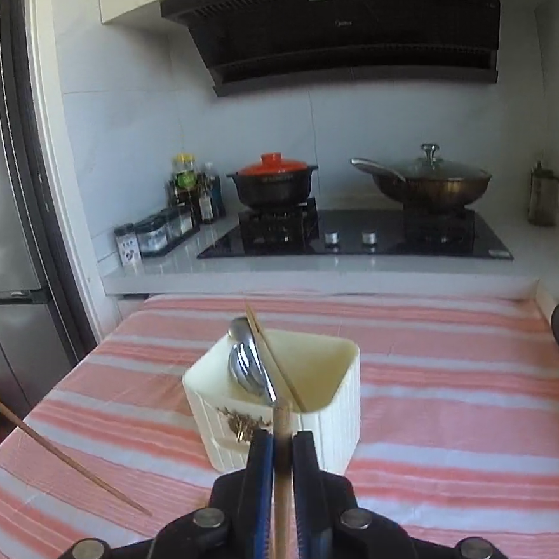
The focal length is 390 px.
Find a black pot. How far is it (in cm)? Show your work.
Position in the image: (260, 191)
Endpoints: (238, 192), (310, 185)
Apparent span = √((310 - 238)² + (192 - 185)²) = 72 px
Physical span ≈ 19.6 cm
Distance = focal length · physical span / apparent span = 390 · 19.6 / 72 = 106.2 cm
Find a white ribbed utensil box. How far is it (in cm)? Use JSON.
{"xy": [323, 366], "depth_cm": 43.8}
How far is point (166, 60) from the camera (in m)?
1.09
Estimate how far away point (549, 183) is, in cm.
88.4
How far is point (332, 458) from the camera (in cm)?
37.2
